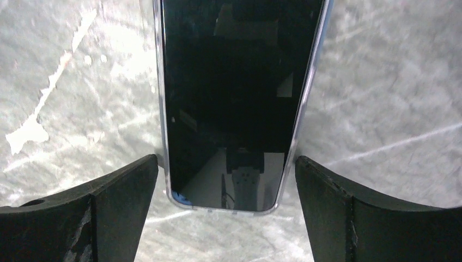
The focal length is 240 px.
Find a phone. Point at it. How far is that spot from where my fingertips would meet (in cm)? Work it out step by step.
Where the fingertips would meet: at (226, 159), depth ≈ 14.9 cm
Phone: at (239, 46), depth ≈ 11.6 cm
Ahead = object depth − fingertip depth = 11.6 − 14.9 = -3.3 cm
Right of the fingertips ≈ 0.8 cm
Down from the fingertips ≈ -6.0 cm
Distance = √(ahead² + right² + down²) = √((-3.3)² + 0.8² + (-6.0)²) = 6.9 cm
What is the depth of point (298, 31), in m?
0.112
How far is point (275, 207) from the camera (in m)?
0.168
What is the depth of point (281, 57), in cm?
11.7
